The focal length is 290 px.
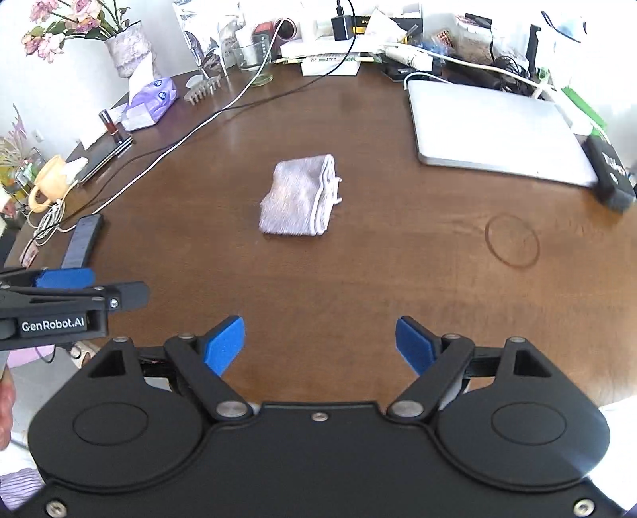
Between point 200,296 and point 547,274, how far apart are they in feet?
1.305

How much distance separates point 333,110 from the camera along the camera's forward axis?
18.60 inches

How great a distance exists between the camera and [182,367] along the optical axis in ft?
0.221

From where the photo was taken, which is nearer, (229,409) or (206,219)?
(229,409)

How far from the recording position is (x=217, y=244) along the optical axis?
0.347 m

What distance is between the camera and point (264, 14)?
586 millimetres

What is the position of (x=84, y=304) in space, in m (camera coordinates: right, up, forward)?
(-0.132, -0.031, 0.126)

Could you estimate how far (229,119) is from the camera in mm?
506

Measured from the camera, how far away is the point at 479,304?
0.869 ft

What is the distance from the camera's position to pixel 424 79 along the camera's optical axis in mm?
492

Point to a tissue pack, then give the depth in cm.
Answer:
(149, 104), 52.6 cm

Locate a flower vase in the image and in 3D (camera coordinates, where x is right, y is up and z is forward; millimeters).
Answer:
(127, 52), at (-533, 546, 551)

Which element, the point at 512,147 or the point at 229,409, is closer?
the point at 229,409

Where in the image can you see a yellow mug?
[49,181]

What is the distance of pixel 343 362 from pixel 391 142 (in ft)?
1.030

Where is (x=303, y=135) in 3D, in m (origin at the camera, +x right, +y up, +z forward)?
(-0.026, 0.180, 0.441)

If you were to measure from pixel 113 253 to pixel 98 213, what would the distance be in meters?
0.130

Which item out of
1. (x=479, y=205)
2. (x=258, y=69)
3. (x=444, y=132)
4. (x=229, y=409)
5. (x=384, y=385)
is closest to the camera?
(x=229, y=409)

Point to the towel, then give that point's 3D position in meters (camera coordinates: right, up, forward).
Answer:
(300, 196), at (-0.023, 0.063, 0.345)

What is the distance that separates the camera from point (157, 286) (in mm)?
326

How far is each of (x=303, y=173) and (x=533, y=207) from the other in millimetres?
308

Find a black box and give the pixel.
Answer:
(609, 175)
